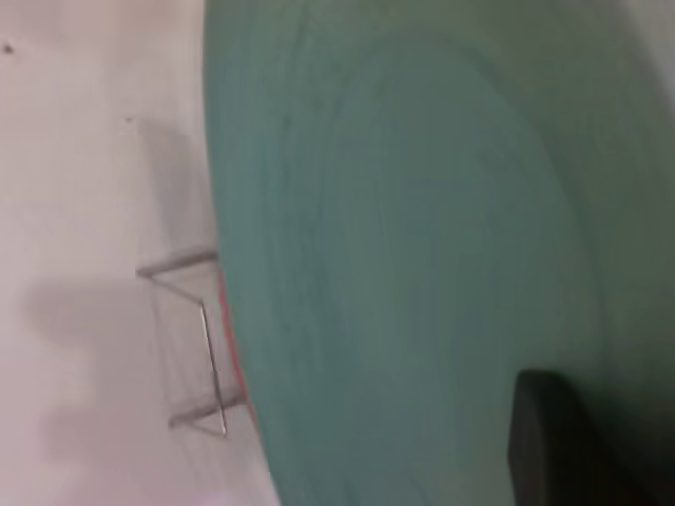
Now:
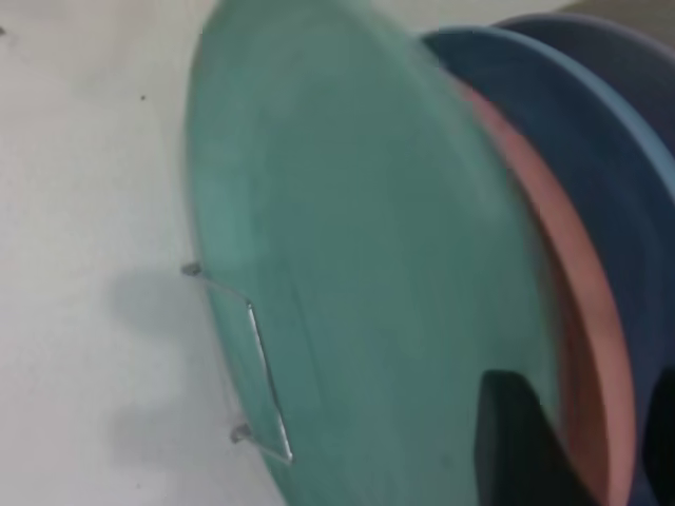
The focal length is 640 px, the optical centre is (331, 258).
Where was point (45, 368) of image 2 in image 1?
[21, 352]
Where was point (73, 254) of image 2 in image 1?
[55, 254]
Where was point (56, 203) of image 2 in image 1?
[45, 208]
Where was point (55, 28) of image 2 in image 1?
[59, 56]
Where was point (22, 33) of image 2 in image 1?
[30, 57]
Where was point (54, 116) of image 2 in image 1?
[50, 132]
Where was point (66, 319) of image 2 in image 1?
[44, 311]
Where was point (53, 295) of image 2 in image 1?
[34, 288]
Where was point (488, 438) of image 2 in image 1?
on the gripper
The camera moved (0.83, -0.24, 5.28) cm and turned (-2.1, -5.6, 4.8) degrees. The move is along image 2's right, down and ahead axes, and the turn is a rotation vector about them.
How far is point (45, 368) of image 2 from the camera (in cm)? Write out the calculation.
Match in image 1: (21, 352)
Lens distortion: small
Without the rotation = (21, 352) rotated by (2.1, 5.6, -4.8) degrees = (104, 347)
Parallax in x = 104 − 45 = 59 px
Pixels from centre = 104 − 331 = -227 px
Depth = (focal length × move right − pixels from centre × move ahead) ÷ parallax = (640 × 0.83 − (-227) × 5.28) ÷ 59 = (531.2 − (-1198.56)) ÷ 59 = 1729.76 ÷ 59 = 29.3 cm
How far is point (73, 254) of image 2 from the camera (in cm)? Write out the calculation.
Match in image 1: (55, 254)
Lens distortion: small
Without the rotation = (55, 254) rotated by (2.1, 5.6, -4.8) degrees = (126, 251)
Parallax in x = 126 − 73 = 53 px
Pixels from centre = 126 − 331 = -205 px
Depth = (focal length × move right − pixels from centre × move ahead) ÷ parallax = (640 × 0.83 − (-205) × 5.28) ÷ 53 = (531.2 − (-1082.4)) ÷ 53 = 1613.6 ÷ 53 = 30.4 cm
